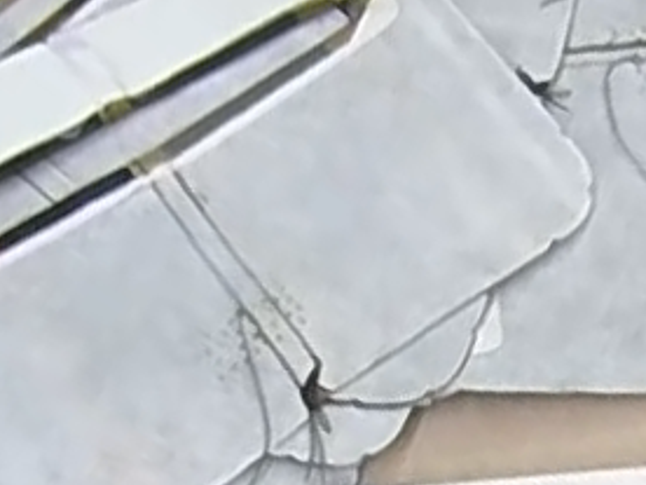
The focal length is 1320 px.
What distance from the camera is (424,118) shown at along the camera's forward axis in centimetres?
35.9

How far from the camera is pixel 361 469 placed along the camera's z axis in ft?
1.043

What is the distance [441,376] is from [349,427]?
0.025m

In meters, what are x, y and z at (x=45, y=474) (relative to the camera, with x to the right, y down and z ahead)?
(-0.066, 0.056, 0.324)

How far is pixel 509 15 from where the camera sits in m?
0.378

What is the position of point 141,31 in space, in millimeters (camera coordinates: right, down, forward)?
(-51, -59, 379)

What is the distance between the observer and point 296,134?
36.2 centimetres

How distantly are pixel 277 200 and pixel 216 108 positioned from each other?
0.035 metres

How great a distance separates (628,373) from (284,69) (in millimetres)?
130

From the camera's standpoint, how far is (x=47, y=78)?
37.1 cm

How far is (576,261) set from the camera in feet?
1.115

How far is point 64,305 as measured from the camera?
1.126 feet

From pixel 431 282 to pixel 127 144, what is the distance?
9.4 centimetres

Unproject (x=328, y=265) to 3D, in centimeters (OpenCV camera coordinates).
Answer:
(0.2, 0.6, 34.1)

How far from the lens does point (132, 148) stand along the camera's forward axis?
14.36 inches

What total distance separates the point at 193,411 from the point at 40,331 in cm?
4.6

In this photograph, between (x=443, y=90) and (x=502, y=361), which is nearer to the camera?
(x=502, y=361)

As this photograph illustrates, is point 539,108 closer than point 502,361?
No

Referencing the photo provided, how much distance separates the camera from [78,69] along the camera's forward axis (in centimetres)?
37.3

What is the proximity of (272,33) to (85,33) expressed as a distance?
0.052 metres
